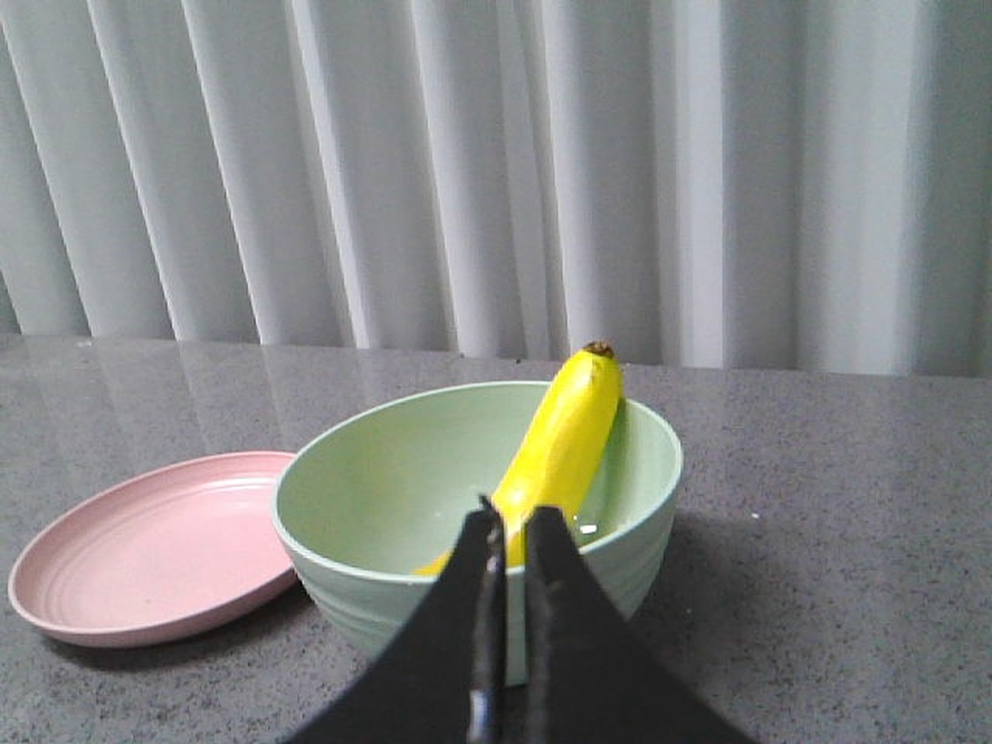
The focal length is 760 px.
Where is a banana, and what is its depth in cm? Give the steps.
Location: (555, 461)
Opposite edges: (524, 437), (594, 474)
Size in pixels = sqrt((594 - 524)^2 + (474 - 437)^2) = 79 px
Actual size: about 4.2 cm
Depth = focal length * actual size / size in pixels = 760 * 4.2 / 79 = 40.4 cm
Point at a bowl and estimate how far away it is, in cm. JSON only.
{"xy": [377, 496], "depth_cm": 43.6}
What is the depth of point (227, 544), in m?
0.496
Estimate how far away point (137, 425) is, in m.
0.728
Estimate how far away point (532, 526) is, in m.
0.109
